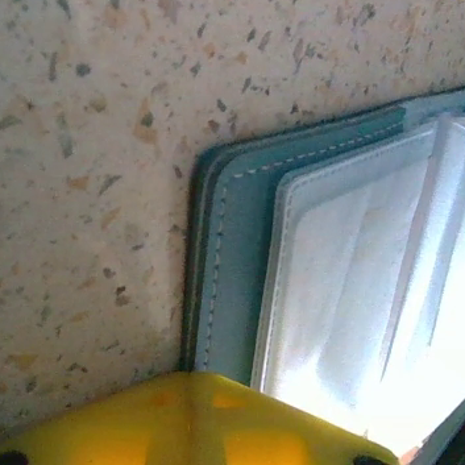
to get to the card holder seen at x=232, y=252, which way does the gripper go and how far on each axis
[cm] Number only. Use signs: + is left and down and forward.
-0.7, -3.0, +0.3
